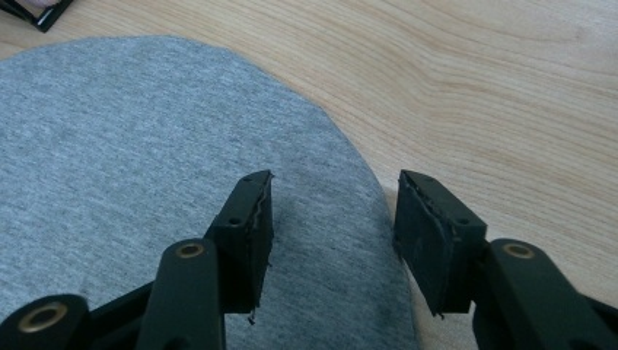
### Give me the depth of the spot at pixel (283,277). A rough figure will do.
About 10 cm.

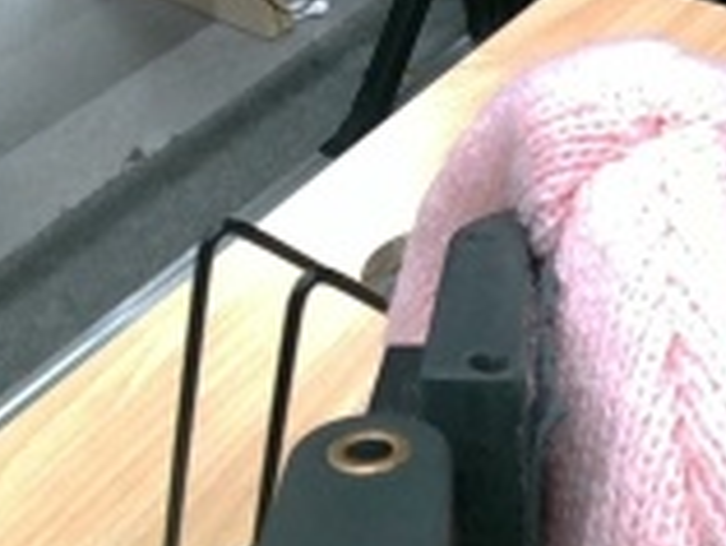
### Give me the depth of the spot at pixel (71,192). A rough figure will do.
About 149 cm.

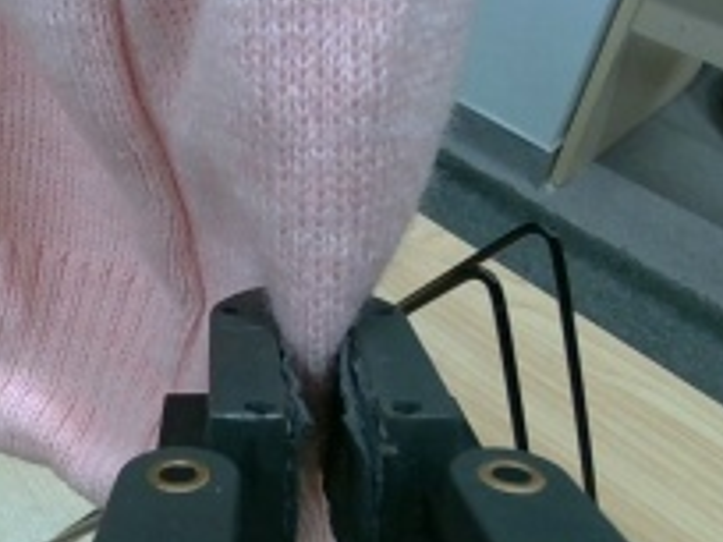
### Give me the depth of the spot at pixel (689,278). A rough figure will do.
About 139 cm.

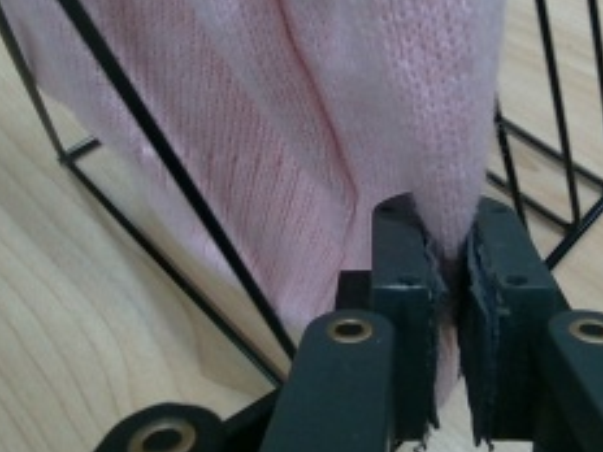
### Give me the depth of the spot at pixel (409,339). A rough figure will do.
About 8 cm.

